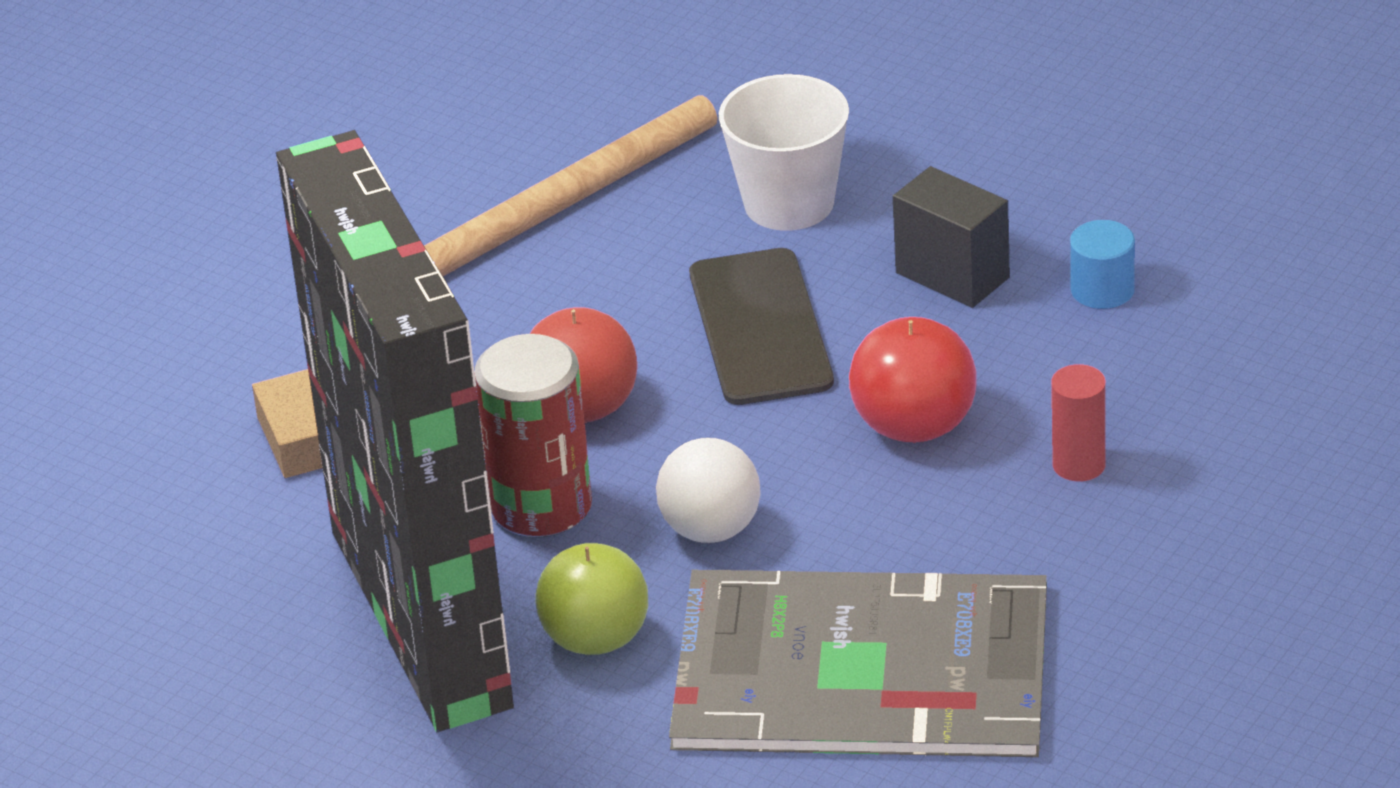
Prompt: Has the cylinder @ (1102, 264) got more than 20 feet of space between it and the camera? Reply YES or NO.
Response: NO.

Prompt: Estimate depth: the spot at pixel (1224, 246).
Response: Approx. 10.2 feet.

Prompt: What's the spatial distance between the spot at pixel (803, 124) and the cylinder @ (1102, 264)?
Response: Approx. 0.9 feet.

